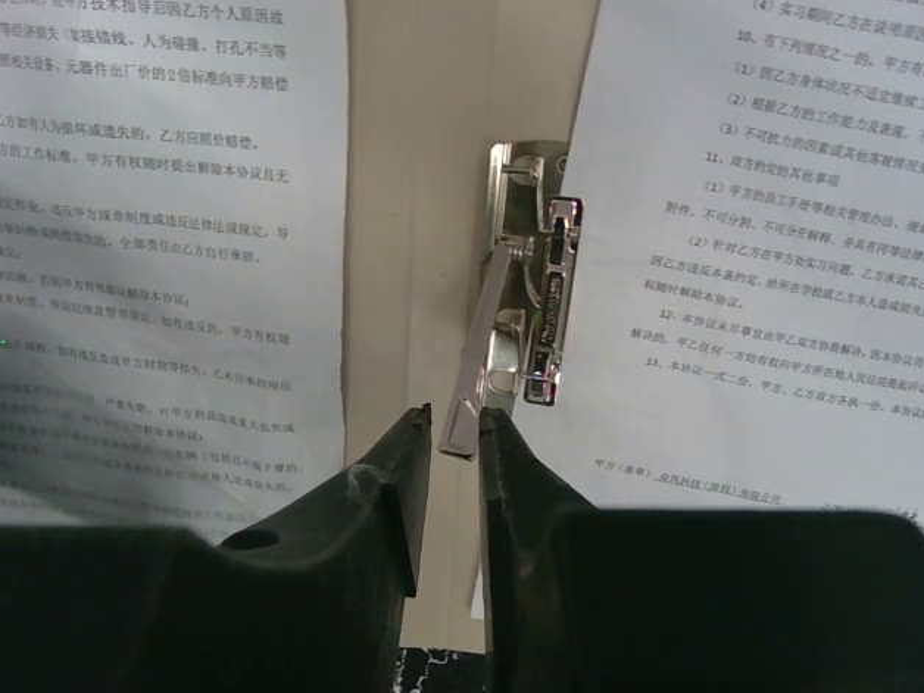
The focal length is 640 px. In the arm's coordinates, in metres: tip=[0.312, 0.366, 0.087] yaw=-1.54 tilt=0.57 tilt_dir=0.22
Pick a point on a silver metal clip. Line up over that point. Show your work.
Silver metal clip: pixel (515, 340)
Spot straight below the gripper: (480, 338)
Gap right in the image ≈ 0.011 m
Gap up in the image ≈ 0.000 m
Image right, in the arm's axes = (cos(yaw), sin(yaw)) = (cos(-1.54), sin(-1.54)) = (0.031, -1.000)
Image up, in the arm's axes = (-sin(yaw), cos(yaw)) = (1.000, 0.031)
Move = gap right · image right + gap up · image up = 0.011 · (0.031, -1.000) + 0.000 · (1.000, 0.031) = (0.000, -0.011) m
New position = tip + move = (0.312, 0.366) + (0.000, -0.011) = (0.312, 0.355) m
Distance to move = √(0.000² + (-0.011)²) = 0.011 m
Lined up before moving (within 0.02 m)? 0.011 < 0.02, so yes
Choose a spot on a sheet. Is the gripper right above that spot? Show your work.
Sheet: pixel (103, 127)
Spot straight below the gripper: (480, 338)
Gap right in the image ≈ -0.119 m
Gap up in the image ≈ 0.067 m
Image right, in the arm's axes = (cos(yaw), sin(yaw)) = (cos(-1.54), sin(-1.54)) = (0.031, -1.000)
Image up, in the arm's axes = (-sin(yaw), cos(yaw)) = (1.000, 0.031)
Move = gap right · image right + gap up · image up = -0.119 · (0.031, -1.000) + 0.067 · (1.000, 0.031) = (0.063, 0.121) m
New position = tip + move = (0.312, 0.366) + (0.063, 0.121) = (0.375, 0.487) m
Distance to move = √(0.063² + 0.121²) = 0.136 m
Lined up (within 0.02 m)? 0.136 ≥ 0.02, so no
